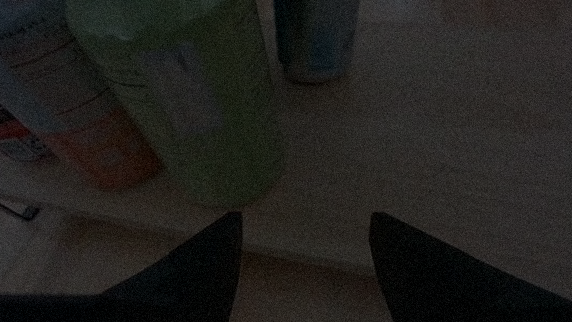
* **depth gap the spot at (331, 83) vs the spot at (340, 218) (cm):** 6.6
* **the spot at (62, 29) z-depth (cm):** 13.0
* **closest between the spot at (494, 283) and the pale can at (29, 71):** spot at (494, 283)
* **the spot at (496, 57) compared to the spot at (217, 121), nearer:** spot at (217, 121)
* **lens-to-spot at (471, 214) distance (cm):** 17.0
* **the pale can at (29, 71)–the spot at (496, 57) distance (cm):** 26.7
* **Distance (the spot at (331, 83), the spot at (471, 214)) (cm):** 12.3
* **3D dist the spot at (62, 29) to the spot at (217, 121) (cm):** 6.7
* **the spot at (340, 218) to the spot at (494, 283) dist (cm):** 11.3
